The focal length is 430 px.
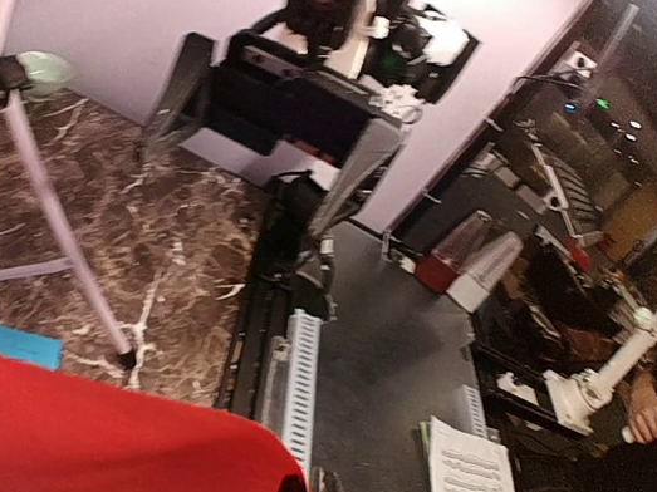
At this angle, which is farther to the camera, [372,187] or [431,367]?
[431,367]

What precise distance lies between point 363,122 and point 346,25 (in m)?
0.059

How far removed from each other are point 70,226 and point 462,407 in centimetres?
70.0

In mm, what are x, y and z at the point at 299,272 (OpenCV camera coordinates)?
(-47, 44, 708)

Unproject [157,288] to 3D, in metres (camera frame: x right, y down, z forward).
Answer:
(-0.217, 0.053, 0.519)

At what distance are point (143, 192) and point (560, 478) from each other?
105.5 centimetres

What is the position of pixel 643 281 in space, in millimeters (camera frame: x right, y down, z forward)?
(3620, 369, 4029)

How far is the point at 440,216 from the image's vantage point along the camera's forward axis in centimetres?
91.3

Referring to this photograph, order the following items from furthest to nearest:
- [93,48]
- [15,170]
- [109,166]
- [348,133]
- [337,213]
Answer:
[93,48], [109,166], [15,170], [348,133], [337,213]

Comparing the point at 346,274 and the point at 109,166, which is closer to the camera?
the point at 109,166

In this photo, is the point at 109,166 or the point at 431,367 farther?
the point at 431,367

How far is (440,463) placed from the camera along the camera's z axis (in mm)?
577

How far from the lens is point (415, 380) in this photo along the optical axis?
2.265ft

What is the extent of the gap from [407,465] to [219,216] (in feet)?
1.590

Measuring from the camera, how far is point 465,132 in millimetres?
827

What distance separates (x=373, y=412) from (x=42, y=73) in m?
0.787

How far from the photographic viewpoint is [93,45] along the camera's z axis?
0.719 m

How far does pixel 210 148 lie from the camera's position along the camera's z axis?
857 mm

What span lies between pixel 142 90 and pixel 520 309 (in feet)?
10.016

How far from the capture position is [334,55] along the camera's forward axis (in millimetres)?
244

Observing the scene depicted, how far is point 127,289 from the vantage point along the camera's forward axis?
0.490 meters

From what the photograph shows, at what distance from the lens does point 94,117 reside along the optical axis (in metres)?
0.680

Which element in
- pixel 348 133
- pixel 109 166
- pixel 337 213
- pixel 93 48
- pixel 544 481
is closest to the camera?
pixel 337 213
